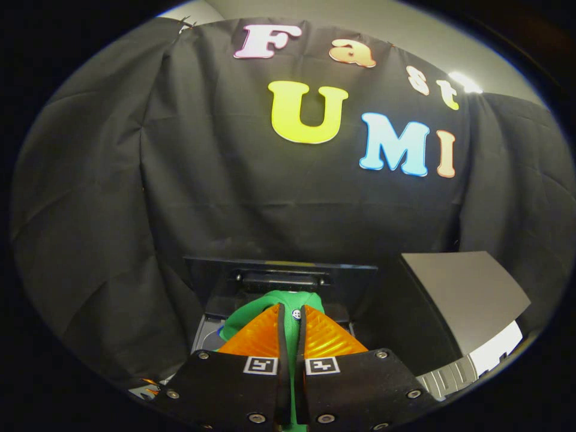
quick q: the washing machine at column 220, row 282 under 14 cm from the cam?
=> no
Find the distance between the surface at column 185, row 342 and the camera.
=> 65.9 cm
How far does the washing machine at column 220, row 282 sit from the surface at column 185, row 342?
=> 74.5 cm
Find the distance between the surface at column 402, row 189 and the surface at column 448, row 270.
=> 61.4 cm
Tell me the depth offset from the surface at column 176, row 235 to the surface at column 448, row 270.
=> -36.4 cm
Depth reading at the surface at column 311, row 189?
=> 78.5 cm
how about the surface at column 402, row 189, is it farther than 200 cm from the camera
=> no
